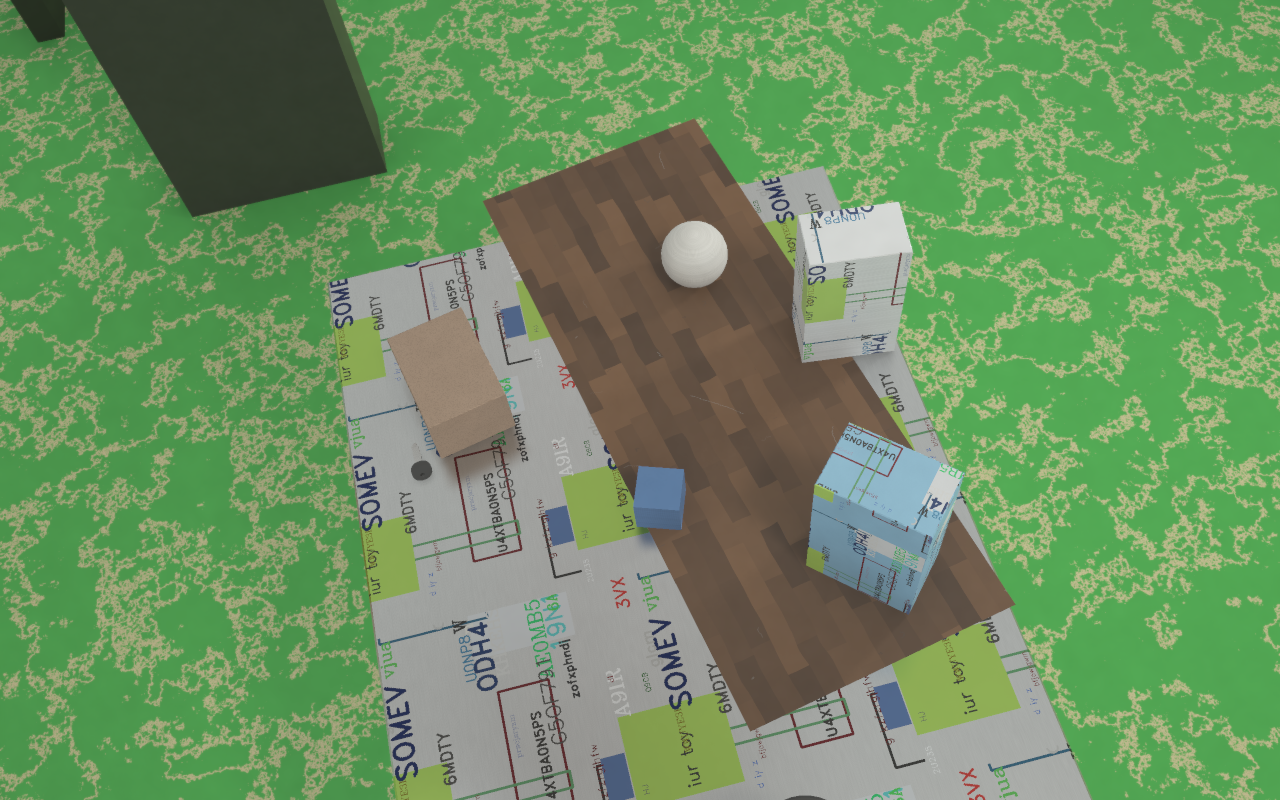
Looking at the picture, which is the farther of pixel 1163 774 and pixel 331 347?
pixel 331 347

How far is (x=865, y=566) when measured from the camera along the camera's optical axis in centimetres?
102.9

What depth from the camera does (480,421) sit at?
45.46 inches

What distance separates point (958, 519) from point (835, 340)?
0.203 m

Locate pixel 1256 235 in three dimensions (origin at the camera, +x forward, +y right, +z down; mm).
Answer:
(2213, 1107, -295)

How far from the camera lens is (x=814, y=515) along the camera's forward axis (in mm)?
1001

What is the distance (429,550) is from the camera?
1.127 meters

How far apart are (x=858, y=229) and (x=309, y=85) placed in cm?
143.7

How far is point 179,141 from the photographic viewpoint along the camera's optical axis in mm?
2249

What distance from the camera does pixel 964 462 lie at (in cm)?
202.4

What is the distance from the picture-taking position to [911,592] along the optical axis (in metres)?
1.022

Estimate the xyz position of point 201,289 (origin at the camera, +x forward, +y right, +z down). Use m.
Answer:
(2.326, -0.828, -0.209)

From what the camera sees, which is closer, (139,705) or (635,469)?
(635,469)

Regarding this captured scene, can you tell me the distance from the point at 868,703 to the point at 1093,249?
145.0cm

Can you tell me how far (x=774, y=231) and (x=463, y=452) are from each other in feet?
1.305

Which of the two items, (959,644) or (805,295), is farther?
(805,295)

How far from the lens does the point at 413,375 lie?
115.6cm
